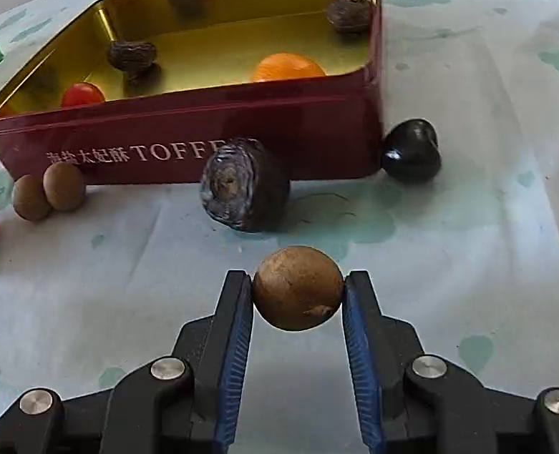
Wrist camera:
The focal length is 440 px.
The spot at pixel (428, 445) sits 0.068 m from the camera.
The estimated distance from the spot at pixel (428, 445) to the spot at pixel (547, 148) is 0.159 m.
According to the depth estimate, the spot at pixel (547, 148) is 0.172 m from the camera.
